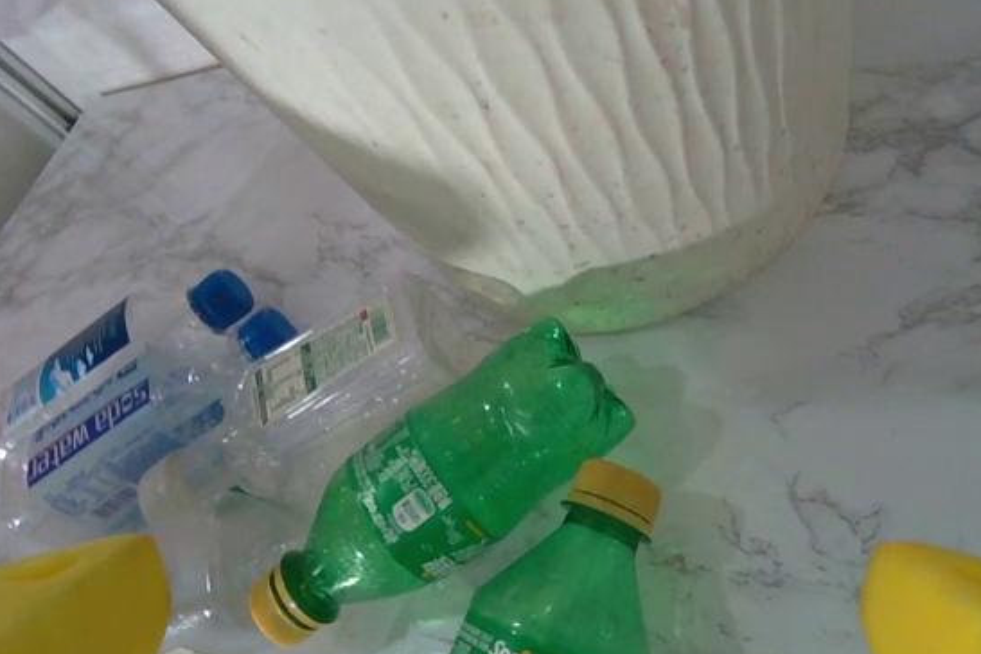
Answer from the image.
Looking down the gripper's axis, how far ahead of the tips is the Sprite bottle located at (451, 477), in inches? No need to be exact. It's 5 inches.
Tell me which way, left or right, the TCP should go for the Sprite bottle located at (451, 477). Left, no doubt.
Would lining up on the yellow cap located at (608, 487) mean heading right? yes
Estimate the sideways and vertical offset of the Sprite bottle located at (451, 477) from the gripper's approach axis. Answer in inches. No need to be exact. Move 1 inch to the left and 3 inches down.
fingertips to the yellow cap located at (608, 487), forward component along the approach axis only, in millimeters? The yellow cap located at (608, 487): 116 millimeters.
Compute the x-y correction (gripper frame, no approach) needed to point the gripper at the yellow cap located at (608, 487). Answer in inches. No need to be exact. The in-plane displacement from the gripper axis to the yellow cap located at (608, 487) amounts to 1 inch right and 3 inches down.
